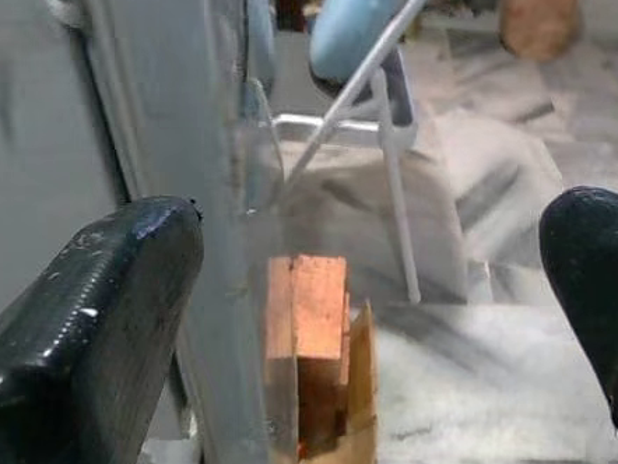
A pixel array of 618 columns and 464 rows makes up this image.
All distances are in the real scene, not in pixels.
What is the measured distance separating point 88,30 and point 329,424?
828 millimetres

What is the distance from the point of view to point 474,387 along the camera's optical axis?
3.259ft

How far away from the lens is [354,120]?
0.906 m

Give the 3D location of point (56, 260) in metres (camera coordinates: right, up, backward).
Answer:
(-0.032, -0.004, -0.075)

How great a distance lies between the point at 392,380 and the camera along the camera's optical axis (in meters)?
1.006

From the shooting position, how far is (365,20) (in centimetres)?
86.7

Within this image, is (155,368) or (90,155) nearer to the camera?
(155,368)

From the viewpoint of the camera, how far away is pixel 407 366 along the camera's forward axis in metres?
1.026

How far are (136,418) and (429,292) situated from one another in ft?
3.661

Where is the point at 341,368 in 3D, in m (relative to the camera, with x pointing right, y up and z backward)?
(0.049, -0.199, -0.848)

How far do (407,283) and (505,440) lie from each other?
32.6 cm

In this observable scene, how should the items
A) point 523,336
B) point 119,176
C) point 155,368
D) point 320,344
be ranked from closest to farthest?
point 155,368 < point 119,176 < point 320,344 < point 523,336

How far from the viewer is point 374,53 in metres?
0.803

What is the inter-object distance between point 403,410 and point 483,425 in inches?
5.20

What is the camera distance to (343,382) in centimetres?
85.6

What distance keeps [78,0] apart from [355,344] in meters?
0.919

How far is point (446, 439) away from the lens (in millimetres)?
926

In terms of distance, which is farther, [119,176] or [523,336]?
[523,336]

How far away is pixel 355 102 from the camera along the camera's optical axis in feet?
2.876

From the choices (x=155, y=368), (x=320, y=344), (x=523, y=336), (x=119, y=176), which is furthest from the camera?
(x=523, y=336)

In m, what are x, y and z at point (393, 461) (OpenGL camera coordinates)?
(0.133, -0.358, -0.906)

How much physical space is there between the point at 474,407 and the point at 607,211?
956 millimetres

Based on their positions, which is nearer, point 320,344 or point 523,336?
point 320,344
